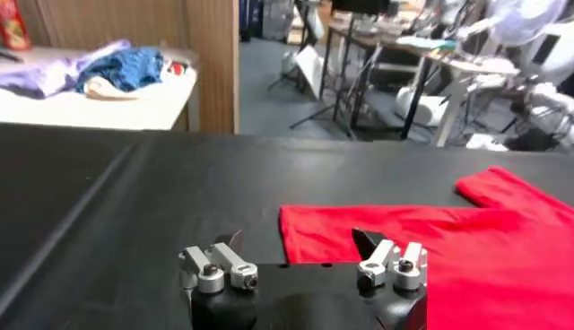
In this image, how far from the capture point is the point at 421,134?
8.604ft

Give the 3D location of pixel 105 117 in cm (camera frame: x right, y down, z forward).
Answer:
(-37.7, -9.9, 60.3)

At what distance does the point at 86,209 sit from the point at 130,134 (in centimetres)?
20.8

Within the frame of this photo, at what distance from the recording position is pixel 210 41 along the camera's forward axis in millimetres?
1007

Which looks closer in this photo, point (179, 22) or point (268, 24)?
point (179, 22)

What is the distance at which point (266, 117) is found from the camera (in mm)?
2637

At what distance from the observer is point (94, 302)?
0.274 meters

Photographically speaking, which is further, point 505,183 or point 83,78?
point 83,78

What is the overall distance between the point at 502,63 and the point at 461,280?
164.1 cm

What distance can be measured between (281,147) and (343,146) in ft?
0.416

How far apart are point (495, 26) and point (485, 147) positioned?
0.791 m

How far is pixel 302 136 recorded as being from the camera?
236.6cm

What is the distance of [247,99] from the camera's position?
2.961 m

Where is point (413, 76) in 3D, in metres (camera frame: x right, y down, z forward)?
(1.598, -1.133, 3.717)

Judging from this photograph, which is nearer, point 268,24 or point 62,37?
point 62,37

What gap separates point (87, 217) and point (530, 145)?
93.22 inches

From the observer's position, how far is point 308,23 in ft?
11.171

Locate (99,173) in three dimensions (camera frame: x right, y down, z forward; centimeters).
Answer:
(-28.4, 1.1, 43.9)

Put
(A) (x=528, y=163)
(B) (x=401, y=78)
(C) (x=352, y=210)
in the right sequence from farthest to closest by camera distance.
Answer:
1. (B) (x=401, y=78)
2. (A) (x=528, y=163)
3. (C) (x=352, y=210)

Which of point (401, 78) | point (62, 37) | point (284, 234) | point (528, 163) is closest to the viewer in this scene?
point (284, 234)

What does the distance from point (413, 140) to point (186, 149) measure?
230.5 centimetres

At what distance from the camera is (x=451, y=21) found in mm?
2473

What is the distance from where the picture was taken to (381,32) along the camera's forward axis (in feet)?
8.152
